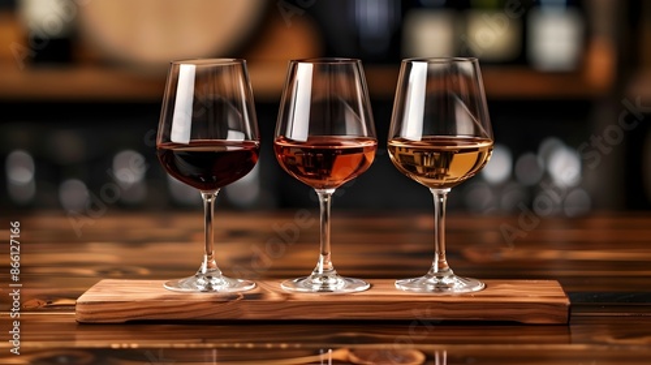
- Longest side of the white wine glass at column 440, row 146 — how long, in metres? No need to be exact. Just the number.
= 0.2
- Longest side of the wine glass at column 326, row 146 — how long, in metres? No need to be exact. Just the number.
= 0.2
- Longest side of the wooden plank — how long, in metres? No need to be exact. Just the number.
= 0.4
